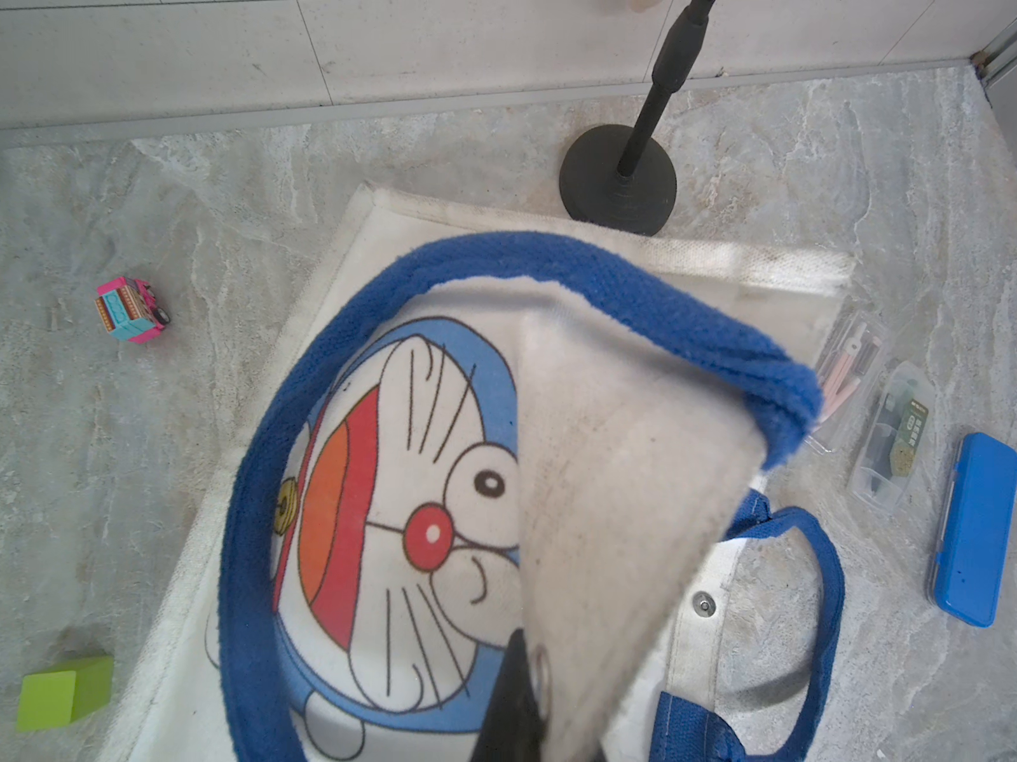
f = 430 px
Query: Edge to edge, how wide is the blue case located at (977,528)?
Result: 58 mm.
Query: Report the longest visible dimension of the blue case located at (977,528).
Result: 157 mm.
Query: Estimate the real-world distance between the blue case located at (977,528) and the small pink toy car located at (131,309).
Result: 697 mm.
Query: Please tell me whether the small pink toy car located at (131,309) or the blue case located at (977,528) is farther from the camera.
Result: The blue case.
